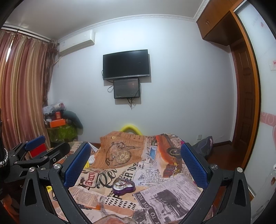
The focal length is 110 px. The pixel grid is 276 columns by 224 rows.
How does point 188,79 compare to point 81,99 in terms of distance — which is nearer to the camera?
point 188,79

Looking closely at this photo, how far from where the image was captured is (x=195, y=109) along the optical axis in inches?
60.56

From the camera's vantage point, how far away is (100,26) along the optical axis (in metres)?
1.477

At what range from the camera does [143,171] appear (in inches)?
20.05

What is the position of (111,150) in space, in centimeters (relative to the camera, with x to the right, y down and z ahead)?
(-18.6, 29.1, 81.4)

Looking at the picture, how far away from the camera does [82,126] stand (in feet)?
5.835

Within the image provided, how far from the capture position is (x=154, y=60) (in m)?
1.498

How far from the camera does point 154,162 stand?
24.87 inches

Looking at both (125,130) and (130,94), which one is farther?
(125,130)

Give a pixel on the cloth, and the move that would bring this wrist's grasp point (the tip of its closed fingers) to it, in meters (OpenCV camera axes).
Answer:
[172, 186], offset (0.170, 0.288, 0.244)

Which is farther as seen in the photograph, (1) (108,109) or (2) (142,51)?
(1) (108,109)

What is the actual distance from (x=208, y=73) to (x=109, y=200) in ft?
6.648

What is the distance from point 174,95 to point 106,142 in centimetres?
121.1

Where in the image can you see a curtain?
[21, 89]

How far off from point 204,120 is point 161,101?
84.5 cm

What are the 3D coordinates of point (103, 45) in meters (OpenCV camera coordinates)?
(-0.559, -1.218, 1.548)

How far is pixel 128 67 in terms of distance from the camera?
149.0 centimetres

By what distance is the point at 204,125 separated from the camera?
1.557 metres

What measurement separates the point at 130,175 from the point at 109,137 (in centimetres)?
48.5
